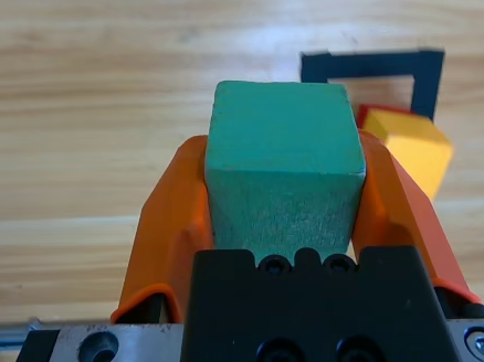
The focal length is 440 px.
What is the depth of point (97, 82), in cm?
30.5
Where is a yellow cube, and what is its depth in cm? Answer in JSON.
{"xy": [422, 149], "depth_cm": 24.7}
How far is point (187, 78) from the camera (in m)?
0.31
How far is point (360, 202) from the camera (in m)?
0.12
